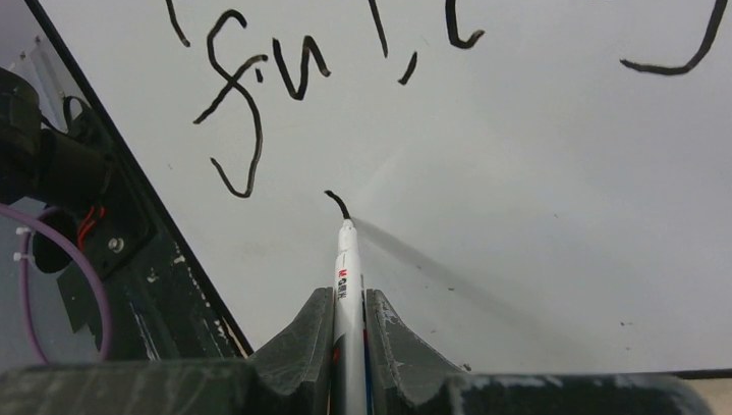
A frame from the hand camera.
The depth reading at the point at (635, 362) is 18.8 centimetres.
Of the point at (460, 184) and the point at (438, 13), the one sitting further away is the point at (460, 184).
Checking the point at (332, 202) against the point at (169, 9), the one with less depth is the point at (169, 9).
